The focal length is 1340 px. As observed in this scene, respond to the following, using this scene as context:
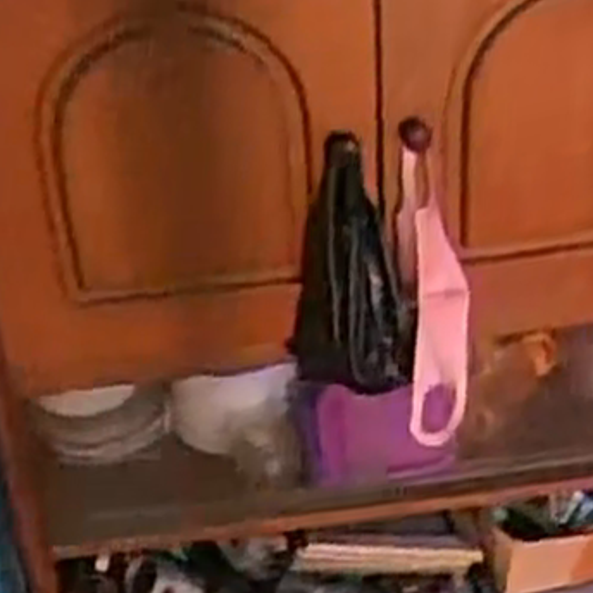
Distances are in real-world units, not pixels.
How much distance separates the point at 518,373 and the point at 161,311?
0.463 m

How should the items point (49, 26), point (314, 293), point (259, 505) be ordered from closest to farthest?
point (49, 26), point (314, 293), point (259, 505)

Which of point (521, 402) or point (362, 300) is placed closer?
point (362, 300)

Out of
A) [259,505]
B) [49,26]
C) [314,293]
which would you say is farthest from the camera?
[259,505]

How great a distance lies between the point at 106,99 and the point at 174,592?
60.8 centimetres

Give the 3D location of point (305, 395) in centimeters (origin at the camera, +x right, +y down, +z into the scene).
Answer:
(1.0, 11.0, 148.2)

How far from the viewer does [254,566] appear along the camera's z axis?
148.7 cm

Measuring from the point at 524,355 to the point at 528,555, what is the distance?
0.233m

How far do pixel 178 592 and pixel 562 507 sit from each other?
1.484 feet

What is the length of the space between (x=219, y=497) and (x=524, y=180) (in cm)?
51.0

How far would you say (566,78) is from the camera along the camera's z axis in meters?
1.196

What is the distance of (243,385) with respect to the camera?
4.954ft

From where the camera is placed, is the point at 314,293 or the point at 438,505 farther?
the point at 438,505

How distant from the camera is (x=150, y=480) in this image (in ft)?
4.928

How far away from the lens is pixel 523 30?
3.804 feet

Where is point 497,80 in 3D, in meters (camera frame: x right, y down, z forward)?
(0.172, -0.184, 1.180)

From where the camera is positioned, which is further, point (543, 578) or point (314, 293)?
point (543, 578)

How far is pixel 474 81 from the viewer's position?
46.22 inches

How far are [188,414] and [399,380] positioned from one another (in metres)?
0.330

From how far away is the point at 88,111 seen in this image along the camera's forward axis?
1210mm

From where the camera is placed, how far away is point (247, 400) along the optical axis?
152.8 cm

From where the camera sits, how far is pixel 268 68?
1233 millimetres

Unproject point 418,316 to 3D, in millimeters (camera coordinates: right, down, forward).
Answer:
(113, 19, 1261)
